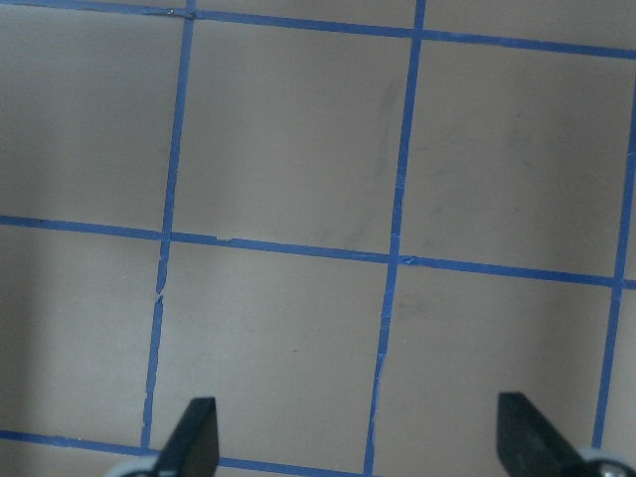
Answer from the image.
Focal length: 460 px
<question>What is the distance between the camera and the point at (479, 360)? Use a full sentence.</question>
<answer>The point at (479, 360) has a depth from the camera of 0.485 m.</answer>
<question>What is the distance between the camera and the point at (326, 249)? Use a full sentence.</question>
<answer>The point at (326, 249) has a depth from the camera of 0.487 m.</answer>
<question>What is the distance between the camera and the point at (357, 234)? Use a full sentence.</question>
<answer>The point at (357, 234) has a depth from the camera of 0.486 m.</answer>
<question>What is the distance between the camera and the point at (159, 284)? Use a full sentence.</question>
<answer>The point at (159, 284) has a depth from the camera of 0.494 m.</answer>
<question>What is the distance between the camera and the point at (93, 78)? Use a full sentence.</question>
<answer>The point at (93, 78) has a depth from the camera of 0.490 m.</answer>
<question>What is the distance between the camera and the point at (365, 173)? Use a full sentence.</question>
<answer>The point at (365, 173) has a depth from the camera of 0.484 m.</answer>
